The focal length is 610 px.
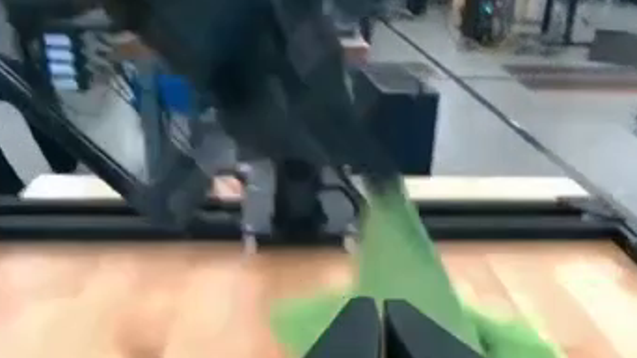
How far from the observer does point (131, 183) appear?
2.094 feet

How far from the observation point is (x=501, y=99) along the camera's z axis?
168.59 inches

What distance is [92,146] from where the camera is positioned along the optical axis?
2.025 ft

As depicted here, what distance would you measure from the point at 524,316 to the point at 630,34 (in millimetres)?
5399

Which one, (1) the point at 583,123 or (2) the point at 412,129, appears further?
(1) the point at 583,123

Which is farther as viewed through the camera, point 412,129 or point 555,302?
point 412,129

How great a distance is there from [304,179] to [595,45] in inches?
205.39

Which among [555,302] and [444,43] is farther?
[444,43]

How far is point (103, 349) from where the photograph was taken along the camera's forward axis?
18.97 inches

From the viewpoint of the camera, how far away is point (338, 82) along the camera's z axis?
11.96 inches

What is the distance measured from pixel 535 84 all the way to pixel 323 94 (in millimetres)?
4730

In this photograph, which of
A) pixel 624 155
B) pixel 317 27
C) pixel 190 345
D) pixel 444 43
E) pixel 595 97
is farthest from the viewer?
pixel 444 43

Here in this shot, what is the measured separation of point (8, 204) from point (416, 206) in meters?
0.462

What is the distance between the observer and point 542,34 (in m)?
5.321

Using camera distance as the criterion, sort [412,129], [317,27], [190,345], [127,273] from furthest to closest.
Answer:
[412,129]
[127,273]
[190,345]
[317,27]

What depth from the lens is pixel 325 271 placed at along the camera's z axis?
1.997 ft

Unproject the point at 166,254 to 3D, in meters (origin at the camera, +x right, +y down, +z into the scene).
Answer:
(-0.159, 0.080, 0.632)

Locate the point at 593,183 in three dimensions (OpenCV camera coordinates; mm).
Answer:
(1352, 26, 2967)

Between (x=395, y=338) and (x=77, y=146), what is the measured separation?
0.582 metres

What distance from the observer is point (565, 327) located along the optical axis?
0.528 m

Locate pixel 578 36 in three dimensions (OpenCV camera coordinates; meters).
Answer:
(2.237, -1.215, 5.289)

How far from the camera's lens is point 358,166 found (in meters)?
0.306

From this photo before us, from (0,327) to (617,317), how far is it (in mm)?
546
